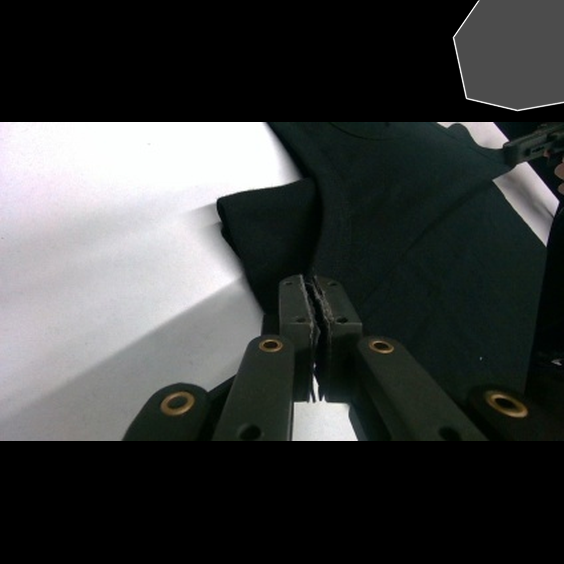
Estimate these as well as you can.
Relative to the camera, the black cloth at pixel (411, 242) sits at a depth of 204 mm.
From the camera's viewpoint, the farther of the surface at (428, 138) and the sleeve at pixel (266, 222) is the surface at (428, 138).
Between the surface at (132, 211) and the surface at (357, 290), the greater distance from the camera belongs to the surface at (357, 290).
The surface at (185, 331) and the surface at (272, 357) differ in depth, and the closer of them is the surface at (272, 357).
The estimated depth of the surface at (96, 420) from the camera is 86 mm.
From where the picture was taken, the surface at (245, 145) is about 166 mm away.
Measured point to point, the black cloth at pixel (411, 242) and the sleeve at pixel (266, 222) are 122 mm apart.
